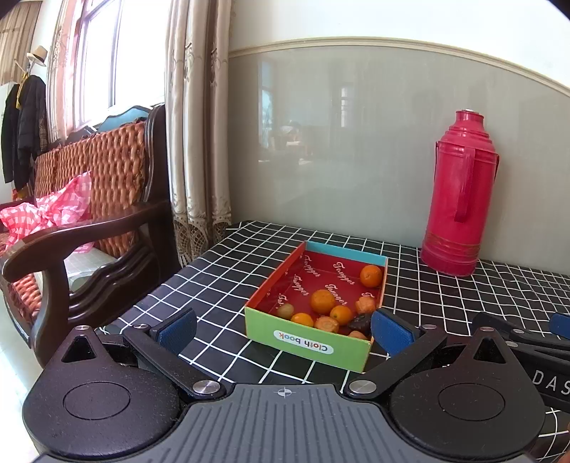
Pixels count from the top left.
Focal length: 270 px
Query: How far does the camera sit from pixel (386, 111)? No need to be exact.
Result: Roughly 57 centimetres from the viewpoint.
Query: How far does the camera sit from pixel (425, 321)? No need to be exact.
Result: Roughly 38 centimetres from the viewpoint.
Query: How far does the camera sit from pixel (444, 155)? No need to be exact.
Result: Roughly 45 centimetres from the viewpoint.
